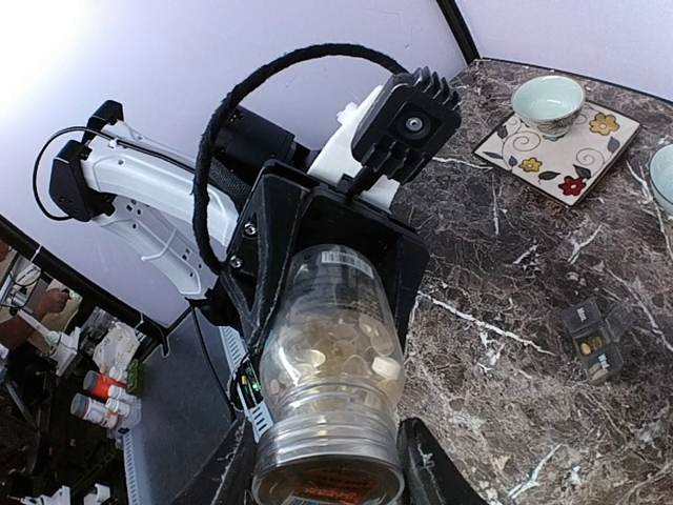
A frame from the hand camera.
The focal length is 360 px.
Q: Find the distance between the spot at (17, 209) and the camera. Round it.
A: around 51 cm
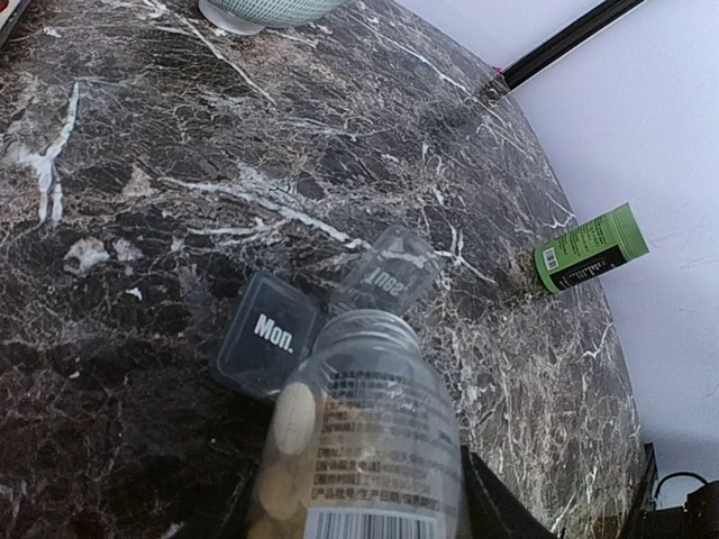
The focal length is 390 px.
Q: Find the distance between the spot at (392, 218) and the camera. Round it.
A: around 22 cm
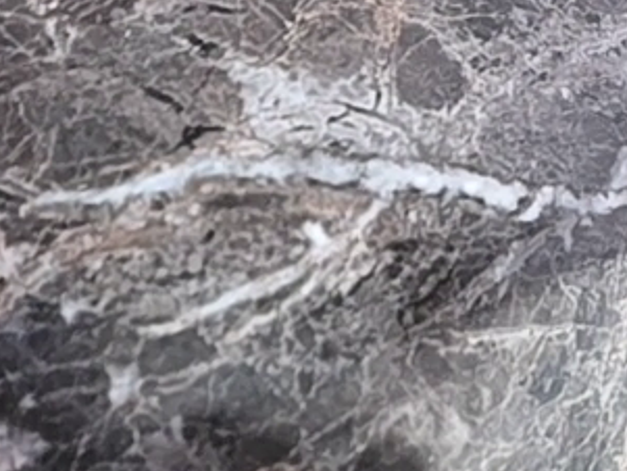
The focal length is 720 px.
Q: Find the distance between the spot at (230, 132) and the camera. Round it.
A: around 11 cm
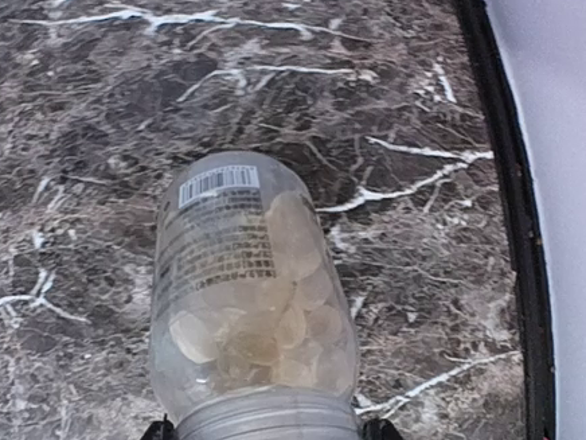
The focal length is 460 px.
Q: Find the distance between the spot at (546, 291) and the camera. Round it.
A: around 41 cm
